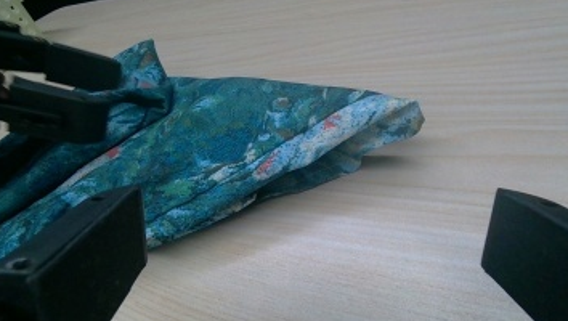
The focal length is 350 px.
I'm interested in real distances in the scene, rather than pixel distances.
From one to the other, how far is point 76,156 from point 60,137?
0.111 feet

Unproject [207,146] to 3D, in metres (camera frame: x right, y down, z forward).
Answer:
(-0.035, -0.006, 0.159)

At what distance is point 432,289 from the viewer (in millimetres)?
113

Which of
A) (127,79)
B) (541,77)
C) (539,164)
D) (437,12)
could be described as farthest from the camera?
(437,12)

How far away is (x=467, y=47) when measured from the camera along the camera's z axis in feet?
0.665

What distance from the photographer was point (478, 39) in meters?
0.206

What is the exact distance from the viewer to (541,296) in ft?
0.236

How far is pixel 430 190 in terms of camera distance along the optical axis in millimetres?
141

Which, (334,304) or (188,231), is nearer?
(334,304)

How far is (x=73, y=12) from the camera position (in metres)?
0.597

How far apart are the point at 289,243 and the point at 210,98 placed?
85 mm

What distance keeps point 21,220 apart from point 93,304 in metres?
0.128

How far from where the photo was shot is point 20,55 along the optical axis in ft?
0.617

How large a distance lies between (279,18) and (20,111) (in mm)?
227

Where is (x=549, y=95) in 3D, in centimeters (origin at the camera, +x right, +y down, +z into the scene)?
(12.1, -2.9, 16.0)

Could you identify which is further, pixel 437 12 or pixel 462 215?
pixel 437 12

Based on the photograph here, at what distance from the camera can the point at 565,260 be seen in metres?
0.067

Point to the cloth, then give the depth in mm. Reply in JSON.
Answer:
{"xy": [260, 138], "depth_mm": 149}
